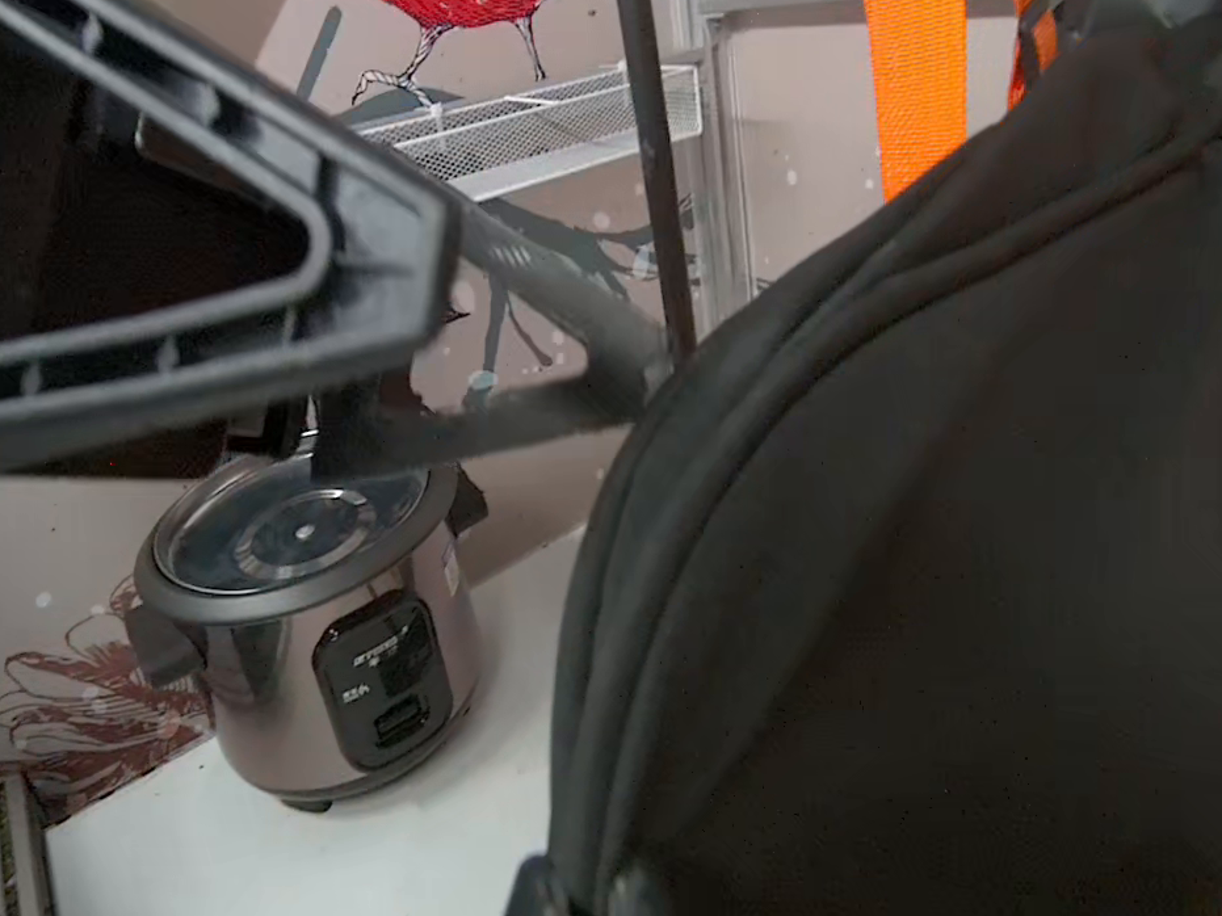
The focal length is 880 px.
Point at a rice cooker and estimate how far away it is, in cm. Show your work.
Position in the image: (299, 578)
Endpoints: (141, 654), (472, 611)
Size in the image = √((472 − 141)² + (654 − 611)²) = 334 px
Actual size ≈ 19.9 cm
Depth = focal length × actual size ÷ size in the image = 880 × 19.9 ÷ 334 = 52.4 cm
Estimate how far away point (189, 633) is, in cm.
52.5
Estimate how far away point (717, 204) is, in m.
0.909
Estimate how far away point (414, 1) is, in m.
0.708
